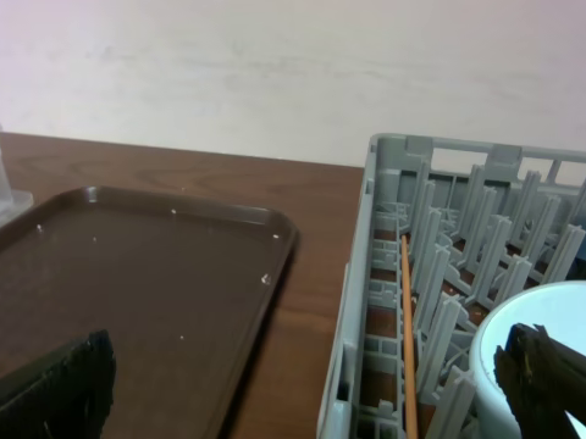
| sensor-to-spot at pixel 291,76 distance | 22.5 in. |
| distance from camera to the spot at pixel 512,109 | 21.0 in. |
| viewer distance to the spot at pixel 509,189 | 17.4 in. |
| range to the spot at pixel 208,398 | 10.7 in. |
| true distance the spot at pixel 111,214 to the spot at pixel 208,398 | 11.4 in. |
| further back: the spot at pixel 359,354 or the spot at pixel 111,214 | The spot at pixel 111,214. |
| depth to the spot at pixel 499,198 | 17.6 in. |
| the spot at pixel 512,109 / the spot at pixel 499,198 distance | 6.6 in. |
